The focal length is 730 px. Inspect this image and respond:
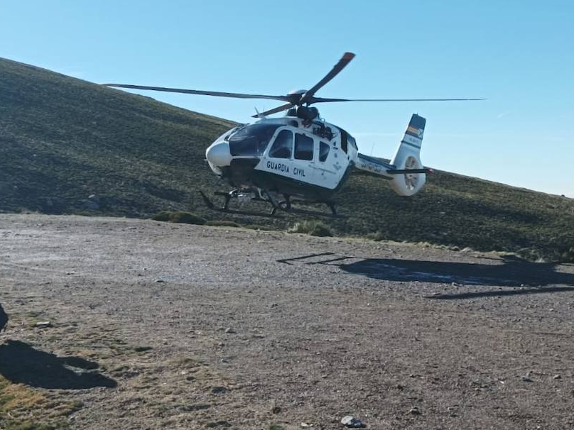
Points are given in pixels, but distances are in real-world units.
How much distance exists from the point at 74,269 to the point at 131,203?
27978mm

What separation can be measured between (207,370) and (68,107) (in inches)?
2602

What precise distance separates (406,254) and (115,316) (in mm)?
11996

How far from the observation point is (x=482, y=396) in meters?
7.47

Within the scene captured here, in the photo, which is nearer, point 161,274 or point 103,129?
point 161,274

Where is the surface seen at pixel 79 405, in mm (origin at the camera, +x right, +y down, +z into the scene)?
(-2078, 1909, 7153)

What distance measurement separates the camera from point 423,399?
727cm

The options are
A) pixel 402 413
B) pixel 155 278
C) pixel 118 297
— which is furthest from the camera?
pixel 155 278

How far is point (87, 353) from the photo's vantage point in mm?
9018

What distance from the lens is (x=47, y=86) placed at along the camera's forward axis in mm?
76667

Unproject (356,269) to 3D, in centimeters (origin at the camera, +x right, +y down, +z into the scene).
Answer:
(164, 131, 1759)

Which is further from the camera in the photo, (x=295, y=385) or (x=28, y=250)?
(x=28, y=250)

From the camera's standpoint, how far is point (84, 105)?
7307cm

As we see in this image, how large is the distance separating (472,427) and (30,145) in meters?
51.7

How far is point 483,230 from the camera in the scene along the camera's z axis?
48226 mm

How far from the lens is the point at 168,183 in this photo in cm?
5111

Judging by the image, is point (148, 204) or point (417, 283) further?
point (148, 204)

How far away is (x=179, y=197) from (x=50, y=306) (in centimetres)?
3635

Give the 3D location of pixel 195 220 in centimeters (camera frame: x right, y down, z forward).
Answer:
(-402, 23, 3169)

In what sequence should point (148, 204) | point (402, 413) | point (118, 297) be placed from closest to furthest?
1. point (402, 413)
2. point (118, 297)
3. point (148, 204)

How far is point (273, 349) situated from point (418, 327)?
2692mm

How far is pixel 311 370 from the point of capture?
823 centimetres

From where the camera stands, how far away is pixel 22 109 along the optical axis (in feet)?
211
